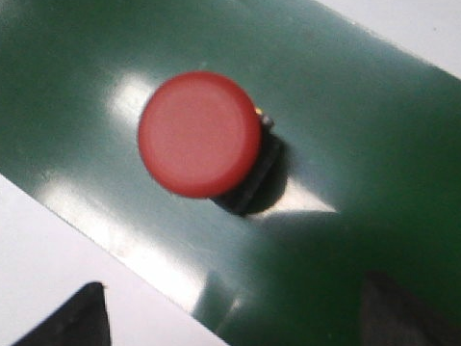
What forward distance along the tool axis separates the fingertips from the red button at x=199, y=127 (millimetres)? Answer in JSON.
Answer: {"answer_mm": 41}
